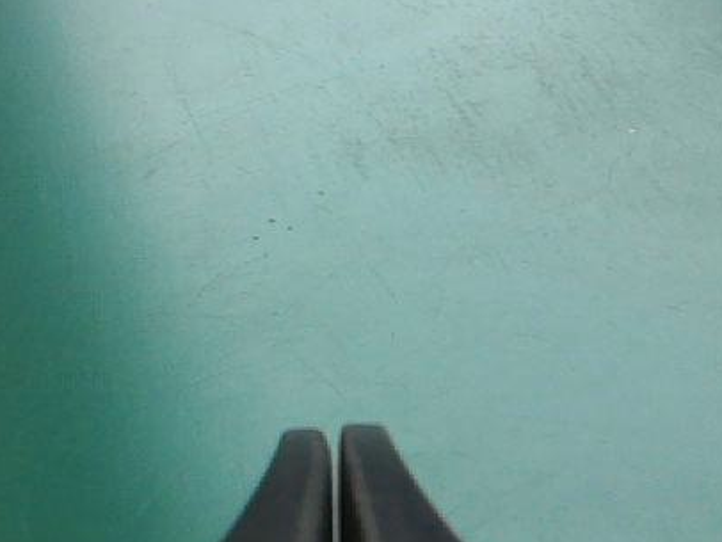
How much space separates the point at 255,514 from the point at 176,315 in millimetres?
286

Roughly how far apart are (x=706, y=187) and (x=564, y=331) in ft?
0.371

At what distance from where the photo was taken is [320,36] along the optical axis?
52.8cm

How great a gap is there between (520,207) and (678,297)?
81mm

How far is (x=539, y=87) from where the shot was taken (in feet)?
1.549

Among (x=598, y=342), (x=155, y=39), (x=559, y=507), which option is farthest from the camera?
(x=155, y=39)

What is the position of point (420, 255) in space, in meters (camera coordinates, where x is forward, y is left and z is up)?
(0.387, -0.026, 0.007)

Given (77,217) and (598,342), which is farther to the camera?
(77,217)

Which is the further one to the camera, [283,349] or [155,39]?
[155,39]

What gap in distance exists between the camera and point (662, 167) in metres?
0.419

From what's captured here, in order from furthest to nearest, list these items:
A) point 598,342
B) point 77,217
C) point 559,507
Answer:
point 77,217 > point 598,342 > point 559,507

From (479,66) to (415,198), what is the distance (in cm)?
11.8

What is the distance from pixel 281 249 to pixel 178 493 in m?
0.127

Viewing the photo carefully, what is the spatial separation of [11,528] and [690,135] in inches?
13.61

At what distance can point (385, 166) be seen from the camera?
433mm

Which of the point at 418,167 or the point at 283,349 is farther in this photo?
the point at 418,167

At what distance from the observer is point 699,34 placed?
1.636 feet

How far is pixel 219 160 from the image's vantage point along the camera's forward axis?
446mm

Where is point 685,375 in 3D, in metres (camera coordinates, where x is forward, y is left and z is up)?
(0.332, -0.119, -0.039)

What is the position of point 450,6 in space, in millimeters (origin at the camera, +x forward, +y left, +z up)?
(543, -55, 163)

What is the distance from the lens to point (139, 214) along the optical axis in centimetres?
41.9

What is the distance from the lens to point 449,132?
0.450 metres

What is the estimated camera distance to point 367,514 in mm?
92
